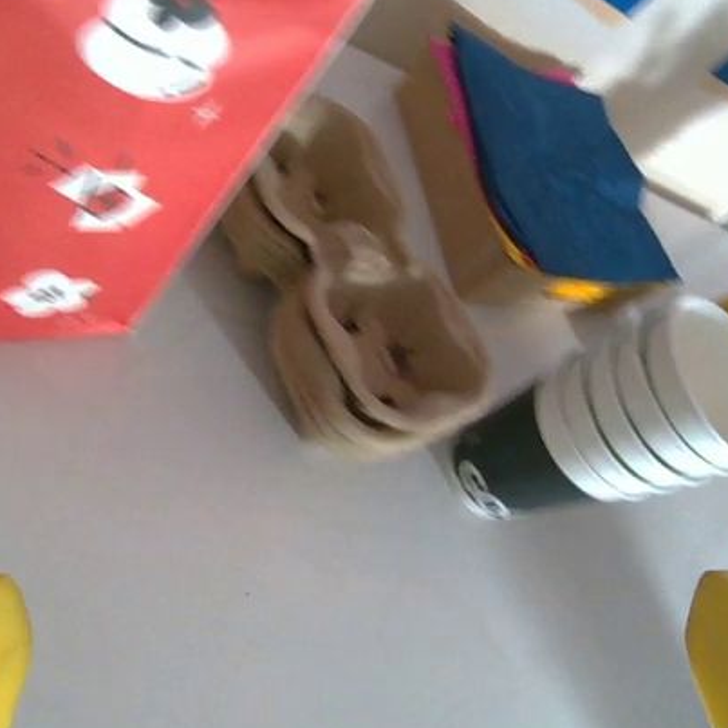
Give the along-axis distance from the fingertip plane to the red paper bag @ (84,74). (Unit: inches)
Roughly 5.5 inches.
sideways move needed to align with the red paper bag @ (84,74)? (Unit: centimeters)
It's 7.5 centimeters left.
